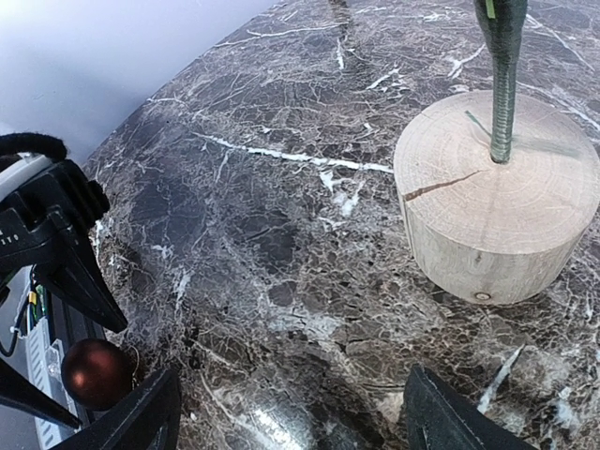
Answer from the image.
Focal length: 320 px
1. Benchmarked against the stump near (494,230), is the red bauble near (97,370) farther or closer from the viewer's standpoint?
Farther
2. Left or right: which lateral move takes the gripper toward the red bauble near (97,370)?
Left
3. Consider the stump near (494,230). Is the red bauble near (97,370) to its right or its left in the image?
Left
